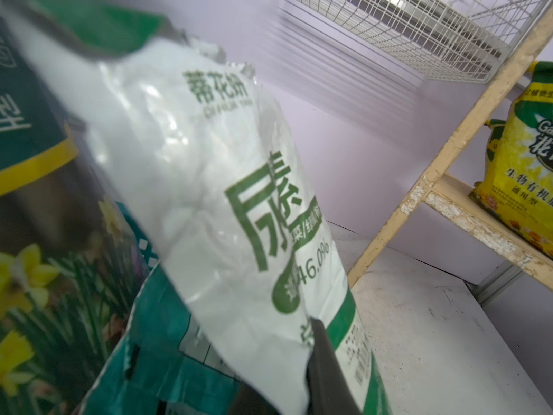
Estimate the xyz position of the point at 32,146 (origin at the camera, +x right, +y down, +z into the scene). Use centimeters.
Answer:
(-9.4, -2.2, 9.5)

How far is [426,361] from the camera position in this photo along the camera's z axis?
33.9cm

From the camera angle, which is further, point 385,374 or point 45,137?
point 385,374

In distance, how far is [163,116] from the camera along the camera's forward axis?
0.157 ft

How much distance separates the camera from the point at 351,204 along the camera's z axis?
0.503m

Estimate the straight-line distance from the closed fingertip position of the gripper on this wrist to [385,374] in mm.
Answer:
290

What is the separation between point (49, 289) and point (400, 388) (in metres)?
0.366

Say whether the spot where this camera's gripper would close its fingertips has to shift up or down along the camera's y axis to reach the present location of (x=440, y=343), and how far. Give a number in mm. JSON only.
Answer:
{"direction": "down", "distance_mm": 164}

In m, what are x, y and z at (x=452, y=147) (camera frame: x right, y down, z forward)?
(0.152, -0.048, 0.190)

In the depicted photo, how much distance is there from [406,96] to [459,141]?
26.1 centimetres

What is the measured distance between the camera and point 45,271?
96 millimetres

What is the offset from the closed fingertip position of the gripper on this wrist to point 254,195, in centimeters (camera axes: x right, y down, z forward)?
(-1.2, -5.1, -3.6)

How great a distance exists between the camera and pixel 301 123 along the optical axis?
0.437m

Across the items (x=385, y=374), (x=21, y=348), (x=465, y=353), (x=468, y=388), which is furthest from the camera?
(x=465, y=353)

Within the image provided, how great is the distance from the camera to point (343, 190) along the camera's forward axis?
1.608 feet

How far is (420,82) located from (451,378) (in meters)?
0.442

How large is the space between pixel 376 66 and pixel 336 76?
67 mm

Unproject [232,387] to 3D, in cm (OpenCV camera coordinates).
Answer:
(-1.7, 6.6, 9.4)

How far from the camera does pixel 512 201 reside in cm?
19.1

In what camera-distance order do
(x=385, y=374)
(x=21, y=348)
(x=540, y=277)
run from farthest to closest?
(x=385, y=374), (x=540, y=277), (x=21, y=348)

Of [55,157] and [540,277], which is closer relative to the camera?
[55,157]

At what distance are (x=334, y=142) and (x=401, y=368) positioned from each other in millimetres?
356

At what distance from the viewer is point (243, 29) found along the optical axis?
0.380m

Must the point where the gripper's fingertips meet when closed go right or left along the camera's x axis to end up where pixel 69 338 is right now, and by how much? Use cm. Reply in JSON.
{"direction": "left", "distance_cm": 9.0}

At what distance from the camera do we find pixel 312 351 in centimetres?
6.6

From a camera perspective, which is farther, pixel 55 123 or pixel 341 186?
pixel 341 186

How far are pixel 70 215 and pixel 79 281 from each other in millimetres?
27
